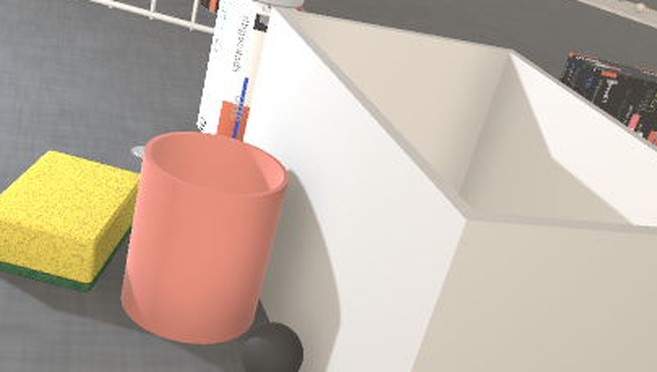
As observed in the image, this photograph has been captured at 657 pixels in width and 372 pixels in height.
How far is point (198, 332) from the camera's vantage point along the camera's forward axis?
1.638ft

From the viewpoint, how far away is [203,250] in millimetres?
476

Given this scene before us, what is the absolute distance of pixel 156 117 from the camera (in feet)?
2.664

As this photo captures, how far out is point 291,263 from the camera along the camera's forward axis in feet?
1.695

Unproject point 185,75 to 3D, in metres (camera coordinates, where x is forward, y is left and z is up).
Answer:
(0.945, 0.158, 0.121)

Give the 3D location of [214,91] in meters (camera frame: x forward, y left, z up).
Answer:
(0.771, 0.103, 0.085)

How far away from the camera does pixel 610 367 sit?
41.3 cm

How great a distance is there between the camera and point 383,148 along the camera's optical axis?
413mm

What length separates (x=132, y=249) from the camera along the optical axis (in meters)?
0.503

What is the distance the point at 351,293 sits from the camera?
1.422 feet

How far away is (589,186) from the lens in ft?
1.824

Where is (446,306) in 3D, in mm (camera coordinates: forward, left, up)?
(357, -51, -52)
